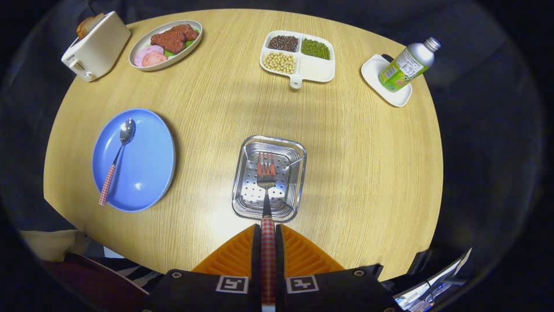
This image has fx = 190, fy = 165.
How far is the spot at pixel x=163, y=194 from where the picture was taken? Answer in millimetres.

It's 248 millimeters away.

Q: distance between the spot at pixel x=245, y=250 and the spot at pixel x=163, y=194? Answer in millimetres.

Best guess: 214 millimeters.

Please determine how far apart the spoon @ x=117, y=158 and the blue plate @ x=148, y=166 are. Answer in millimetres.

Close to 78 millimeters.

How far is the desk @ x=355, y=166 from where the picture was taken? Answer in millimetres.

It's 311 millimeters away.

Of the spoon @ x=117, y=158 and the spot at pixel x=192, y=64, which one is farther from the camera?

The spot at pixel x=192, y=64, it's more distant.

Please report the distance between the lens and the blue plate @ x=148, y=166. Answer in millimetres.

Roughly 273 millimeters from the viewpoint.

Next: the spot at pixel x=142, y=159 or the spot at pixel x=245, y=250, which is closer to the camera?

The nearer one is the spot at pixel x=245, y=250.

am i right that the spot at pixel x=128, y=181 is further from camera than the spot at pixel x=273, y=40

No.

